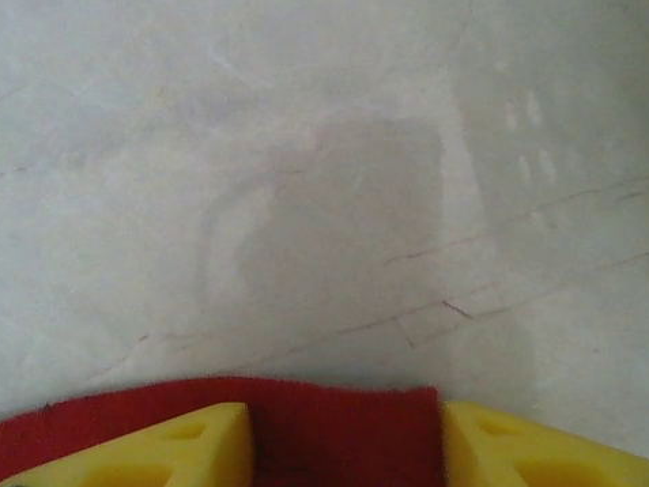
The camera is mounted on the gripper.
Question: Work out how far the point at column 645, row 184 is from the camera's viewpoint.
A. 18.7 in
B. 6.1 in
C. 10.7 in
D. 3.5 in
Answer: D

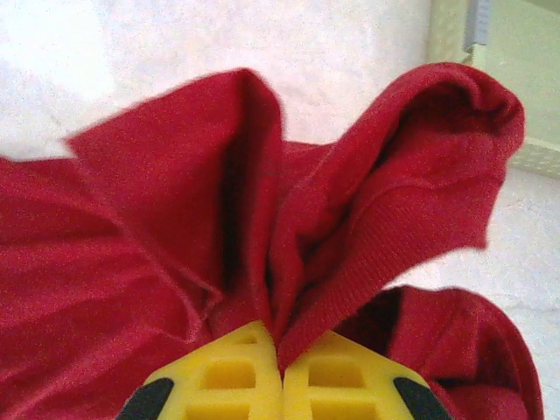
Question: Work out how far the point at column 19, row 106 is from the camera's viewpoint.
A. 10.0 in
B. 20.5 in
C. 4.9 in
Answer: A

